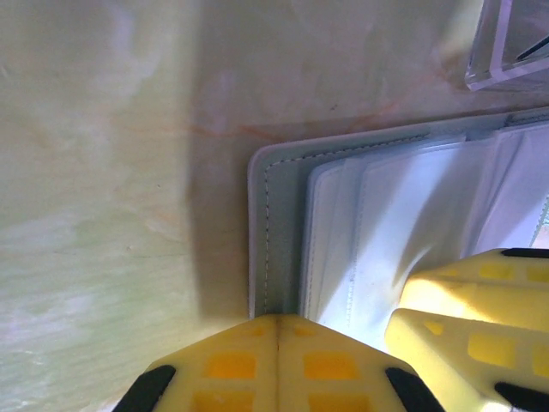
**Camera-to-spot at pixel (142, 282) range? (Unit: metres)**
0.07 metres

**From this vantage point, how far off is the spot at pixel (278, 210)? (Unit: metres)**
0.08 metres

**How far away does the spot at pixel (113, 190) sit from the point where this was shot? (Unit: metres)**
0.06 metres

